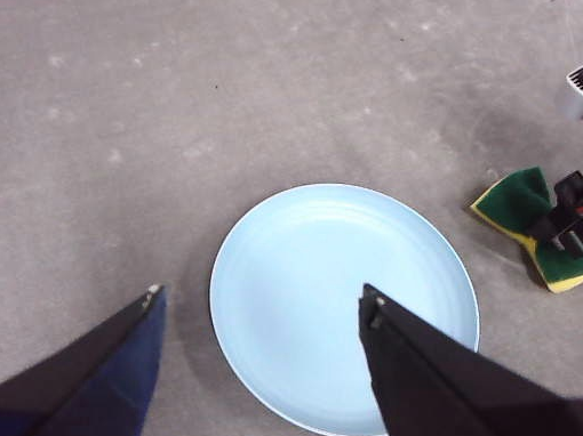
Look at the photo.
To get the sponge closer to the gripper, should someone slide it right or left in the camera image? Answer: Left
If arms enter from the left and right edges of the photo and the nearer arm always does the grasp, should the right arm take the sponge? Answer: Yes
